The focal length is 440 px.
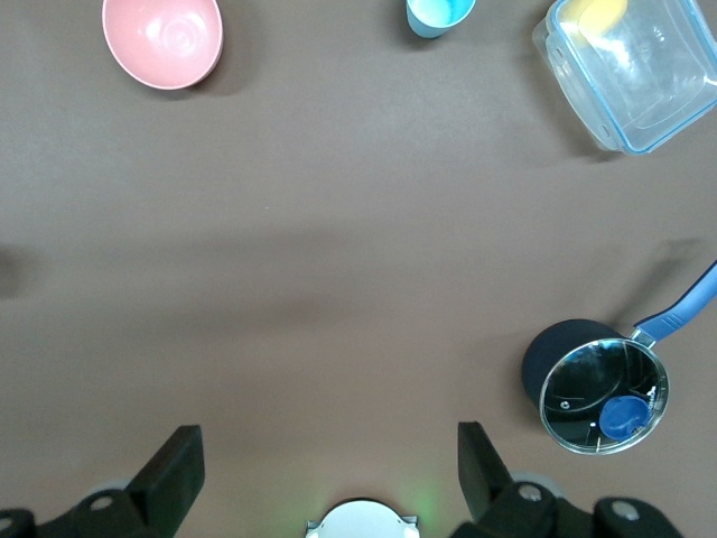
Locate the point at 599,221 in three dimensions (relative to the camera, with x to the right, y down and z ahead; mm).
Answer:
(327, -68, 590)

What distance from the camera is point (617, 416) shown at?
1.726 feet

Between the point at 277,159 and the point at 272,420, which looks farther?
the point at 272,420

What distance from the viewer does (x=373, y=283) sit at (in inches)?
24.13

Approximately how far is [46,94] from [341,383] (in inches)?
21.82

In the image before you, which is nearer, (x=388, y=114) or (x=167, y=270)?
(x=388, y=114)

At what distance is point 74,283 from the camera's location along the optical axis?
24.18 inches

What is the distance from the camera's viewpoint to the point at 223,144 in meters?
0.567

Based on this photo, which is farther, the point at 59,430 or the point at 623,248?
the point at 59,430

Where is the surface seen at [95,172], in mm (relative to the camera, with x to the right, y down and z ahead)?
(-356, -132, 576)

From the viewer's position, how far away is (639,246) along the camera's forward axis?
0.599 meters

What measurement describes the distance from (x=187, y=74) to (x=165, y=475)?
0.529 metres

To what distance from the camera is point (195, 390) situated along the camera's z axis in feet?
2.150

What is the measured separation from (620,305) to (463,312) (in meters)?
0.227

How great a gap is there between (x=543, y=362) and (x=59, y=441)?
2.442 feet

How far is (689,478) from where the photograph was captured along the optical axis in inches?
27.24

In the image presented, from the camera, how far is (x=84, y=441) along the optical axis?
0.679 metres

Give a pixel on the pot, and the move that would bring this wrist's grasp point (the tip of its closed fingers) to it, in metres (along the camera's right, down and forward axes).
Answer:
(595,388), offset (0.340, 0.106, 0.441)
